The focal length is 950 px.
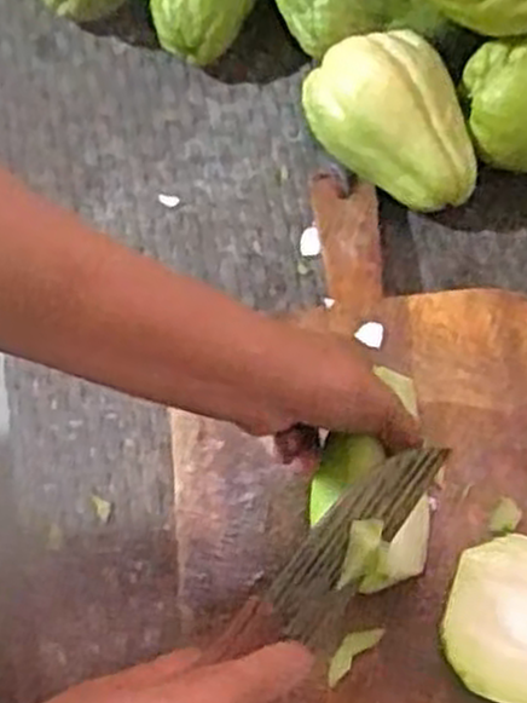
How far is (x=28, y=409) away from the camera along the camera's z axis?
62.3 cm

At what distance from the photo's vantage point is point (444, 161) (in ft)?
2.031

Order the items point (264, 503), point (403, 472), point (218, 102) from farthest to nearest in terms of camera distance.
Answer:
point (218, 102) → point (264, 503) → point (403, 472)

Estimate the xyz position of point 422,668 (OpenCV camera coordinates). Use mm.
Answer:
(85, 170, 487)

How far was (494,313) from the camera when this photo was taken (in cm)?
58.9

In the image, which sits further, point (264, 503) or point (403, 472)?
point (264, 503)

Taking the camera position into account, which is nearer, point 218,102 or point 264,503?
point 264,503

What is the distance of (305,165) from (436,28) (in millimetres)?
123

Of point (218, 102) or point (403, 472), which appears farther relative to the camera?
point (218, 102)

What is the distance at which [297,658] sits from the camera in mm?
397

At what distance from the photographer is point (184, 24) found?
2.286 feet

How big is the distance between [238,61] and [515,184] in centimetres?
22.3

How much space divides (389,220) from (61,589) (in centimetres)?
32.1

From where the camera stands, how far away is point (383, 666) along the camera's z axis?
49.0cm

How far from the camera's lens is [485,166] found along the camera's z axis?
0.668 m

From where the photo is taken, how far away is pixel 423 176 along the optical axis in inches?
24.69

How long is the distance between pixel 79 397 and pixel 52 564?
109 millimetres

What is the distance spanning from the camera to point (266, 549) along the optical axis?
1.743 ft

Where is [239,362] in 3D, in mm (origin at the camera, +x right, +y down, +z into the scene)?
(-9, 6, 395)

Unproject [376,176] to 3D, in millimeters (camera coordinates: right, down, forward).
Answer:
(75, -111, 644)

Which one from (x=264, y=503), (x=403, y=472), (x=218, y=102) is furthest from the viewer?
(x=218, y=102)

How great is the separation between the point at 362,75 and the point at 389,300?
0.138 metres

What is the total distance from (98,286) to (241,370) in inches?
2.59
